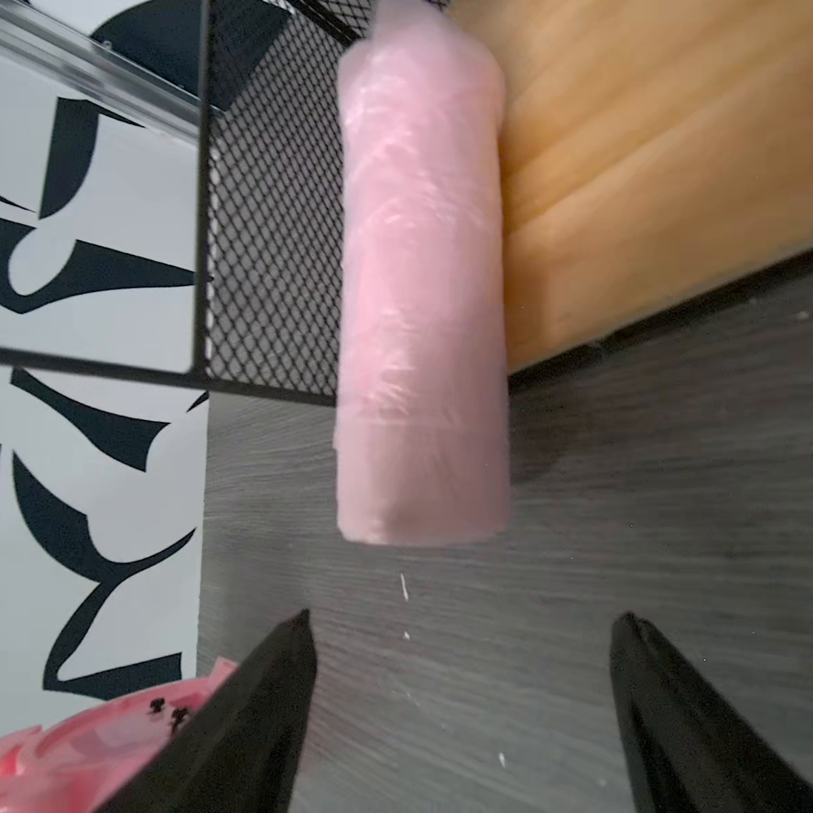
The distance from the fingertips to the pink alarm clock located at (72, 746) is twenty-four centimetres.
